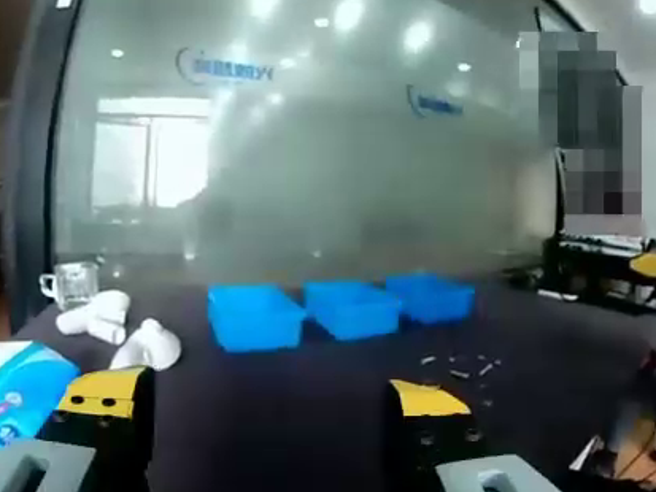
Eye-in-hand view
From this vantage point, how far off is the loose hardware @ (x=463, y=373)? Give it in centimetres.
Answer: 37.9 cm
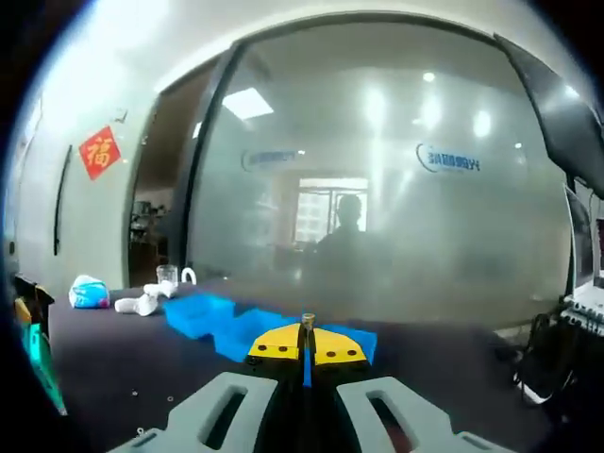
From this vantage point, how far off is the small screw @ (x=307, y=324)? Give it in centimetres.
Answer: 11.2 cm
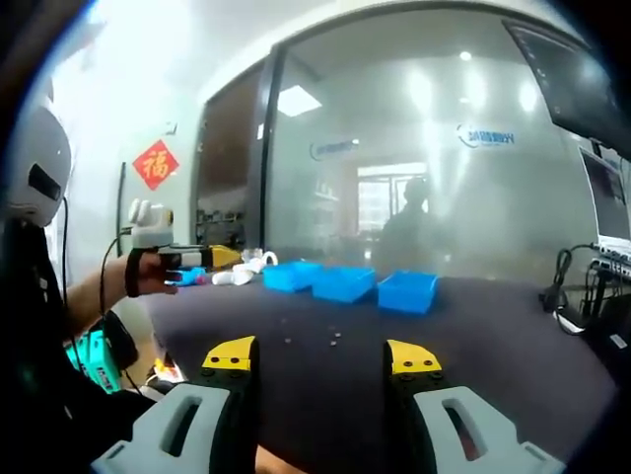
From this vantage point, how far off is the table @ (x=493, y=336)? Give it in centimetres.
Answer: 22.7 cm
